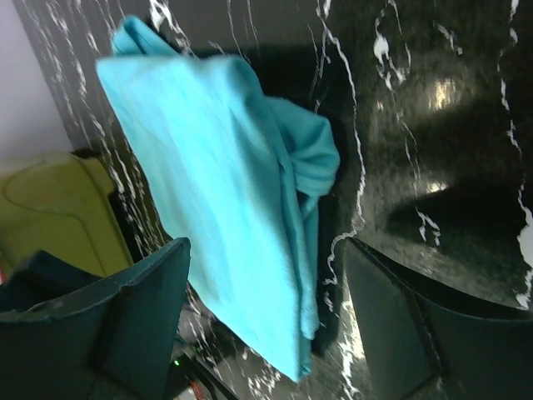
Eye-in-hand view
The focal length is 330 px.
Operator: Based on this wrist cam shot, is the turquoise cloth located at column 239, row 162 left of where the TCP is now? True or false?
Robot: true
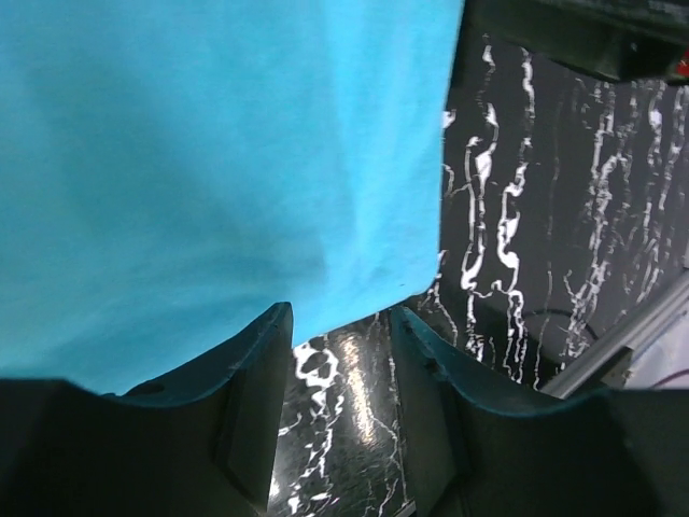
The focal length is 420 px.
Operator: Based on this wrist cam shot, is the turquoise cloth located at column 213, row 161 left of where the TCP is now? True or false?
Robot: true
